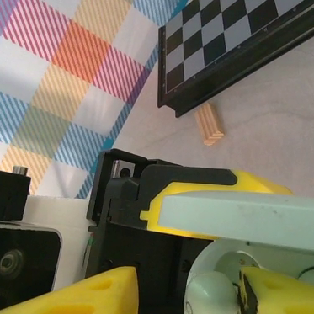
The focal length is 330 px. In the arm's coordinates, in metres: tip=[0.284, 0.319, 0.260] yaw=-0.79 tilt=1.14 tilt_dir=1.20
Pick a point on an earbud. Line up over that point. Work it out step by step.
Earbud: at (212, 310)
Spot straight below the gripper: (195, 285)
Error right in the image ≈ 0.006 m
Error up in the image ≈ -0.007 m
Image right, in the arm's axes = (cos(yaw), sin(yaw)) = (cos(-0.79), sin(-0.79)) = (0.704, -0.710)
Image up, in the arm's axes = (-sin(yaw), cos(yaw)) = (0.710, 0.704)
Move = error right * image right + error up * image up = 0.006 * (0.704, -0.710) + (-0.007) * (0.710, 0.704) = (-0.001, -0.009) m
Goal = tip + move = (0.284, 0.319) + (-0.001, -0.009) = (0.283, 0.310) m
Distance to move = sqrt((-0.001)^2 + (-0.009)^2) = 0.009 m
Lined up before the move (within 0.02 m)? 0.009 < 0.02, so yes
